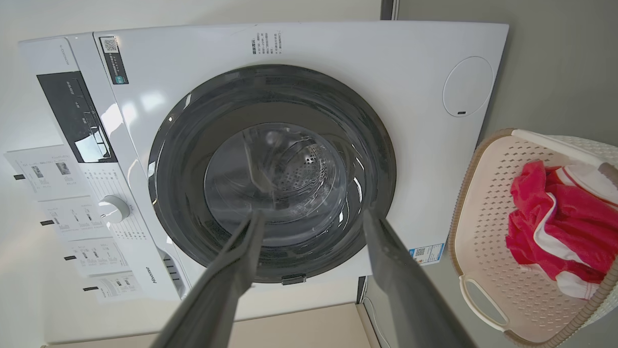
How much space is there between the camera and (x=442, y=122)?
526 millimetres

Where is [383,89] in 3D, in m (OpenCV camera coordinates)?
(0.140, -0.158, 0.484)

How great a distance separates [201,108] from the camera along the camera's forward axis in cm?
44.4

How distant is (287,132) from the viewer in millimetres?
536

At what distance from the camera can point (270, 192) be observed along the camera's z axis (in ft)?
1.962

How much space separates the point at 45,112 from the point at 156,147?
0.296m

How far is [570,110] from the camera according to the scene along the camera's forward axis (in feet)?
1.265

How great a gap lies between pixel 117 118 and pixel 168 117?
0.359 ft

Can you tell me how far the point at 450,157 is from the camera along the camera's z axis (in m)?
0.564

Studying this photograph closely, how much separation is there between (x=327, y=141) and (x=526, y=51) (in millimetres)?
394

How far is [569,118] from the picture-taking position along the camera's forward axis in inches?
15.23

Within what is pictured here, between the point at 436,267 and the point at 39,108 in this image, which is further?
the point at 436,267

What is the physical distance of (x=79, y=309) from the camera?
3.570 ft

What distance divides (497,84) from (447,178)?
0.217 meters

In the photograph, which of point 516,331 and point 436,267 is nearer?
point 516,331

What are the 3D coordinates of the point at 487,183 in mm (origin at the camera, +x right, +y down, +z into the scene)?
(314, 16, 433)

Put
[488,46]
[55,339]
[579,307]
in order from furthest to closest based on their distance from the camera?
1. [55,339]
2. [488,46]
3. [579,307]

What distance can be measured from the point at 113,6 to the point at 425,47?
2.699ft

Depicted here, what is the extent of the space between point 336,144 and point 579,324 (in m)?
0.439

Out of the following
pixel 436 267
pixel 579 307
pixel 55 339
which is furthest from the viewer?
pixel 55 339

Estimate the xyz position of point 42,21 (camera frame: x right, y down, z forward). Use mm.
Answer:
(-724, -418, 673)

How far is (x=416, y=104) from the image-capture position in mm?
503

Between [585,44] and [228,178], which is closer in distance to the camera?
[585,44]
